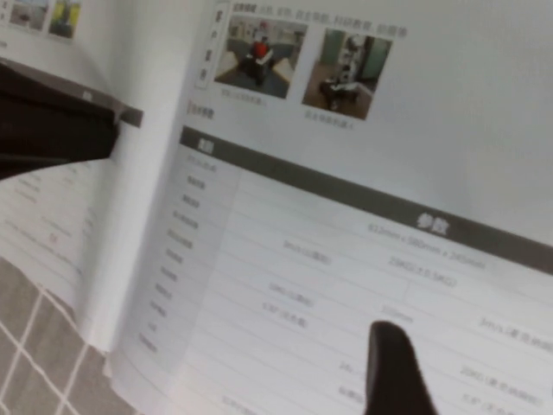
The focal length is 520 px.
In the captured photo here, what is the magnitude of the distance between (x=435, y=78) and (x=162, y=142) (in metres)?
0.12

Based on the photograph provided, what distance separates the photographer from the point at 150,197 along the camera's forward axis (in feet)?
0.81

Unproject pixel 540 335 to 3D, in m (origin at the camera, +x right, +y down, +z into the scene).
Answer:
(0.081, 0.036, 0.161)

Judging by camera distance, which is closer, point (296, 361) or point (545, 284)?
point (545, 284)

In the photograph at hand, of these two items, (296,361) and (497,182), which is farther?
(296,361)

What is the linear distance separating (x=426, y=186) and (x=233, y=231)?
81 mm

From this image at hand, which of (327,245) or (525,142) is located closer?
(525,142)

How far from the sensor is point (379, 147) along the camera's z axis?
18.5cm

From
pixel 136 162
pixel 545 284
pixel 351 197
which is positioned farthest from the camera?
pixel 136 162

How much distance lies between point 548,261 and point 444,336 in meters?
0.04

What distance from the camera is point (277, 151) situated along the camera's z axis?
206 mm

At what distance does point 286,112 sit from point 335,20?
1.48 inches

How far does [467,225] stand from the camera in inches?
6.74

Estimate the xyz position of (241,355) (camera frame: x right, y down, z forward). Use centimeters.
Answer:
(-1.4, 5.7, 21.9)

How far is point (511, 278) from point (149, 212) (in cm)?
15.8

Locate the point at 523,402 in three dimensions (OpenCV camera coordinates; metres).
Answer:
(0.077, 0.057, 0.164)

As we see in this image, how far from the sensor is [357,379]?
19.2cm

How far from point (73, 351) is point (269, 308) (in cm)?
13.9

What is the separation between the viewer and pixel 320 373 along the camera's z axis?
200 mm

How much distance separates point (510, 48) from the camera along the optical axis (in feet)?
0.54

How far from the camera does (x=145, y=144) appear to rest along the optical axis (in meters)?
0.25

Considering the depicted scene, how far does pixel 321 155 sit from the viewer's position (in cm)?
19.7

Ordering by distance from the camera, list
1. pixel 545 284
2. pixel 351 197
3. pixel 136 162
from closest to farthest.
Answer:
pixel 545 284 < pixel 351 197 < pixel 136 162
